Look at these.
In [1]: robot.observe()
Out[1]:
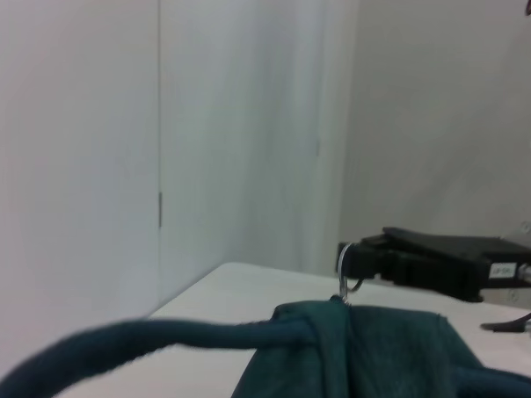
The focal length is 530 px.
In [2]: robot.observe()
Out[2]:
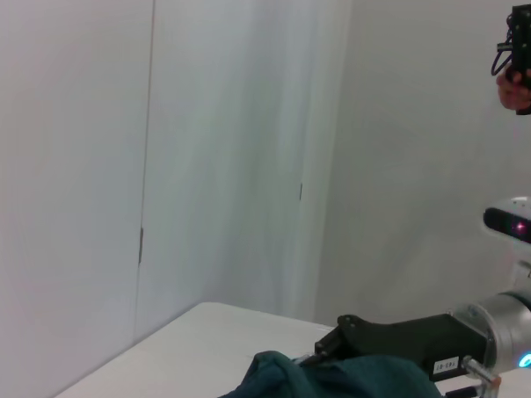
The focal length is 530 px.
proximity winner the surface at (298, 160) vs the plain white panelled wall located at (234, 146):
The plain white panelled wall located at (234, 146).
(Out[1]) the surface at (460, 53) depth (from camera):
46.0 inches.
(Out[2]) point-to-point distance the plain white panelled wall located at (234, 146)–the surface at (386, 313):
27.8 inches.
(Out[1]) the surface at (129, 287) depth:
21.8 inches.
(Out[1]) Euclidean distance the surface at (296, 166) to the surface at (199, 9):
17.0 inches.
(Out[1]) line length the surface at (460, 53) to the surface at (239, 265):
28.5 inches.
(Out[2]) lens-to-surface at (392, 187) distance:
49.6 inches.
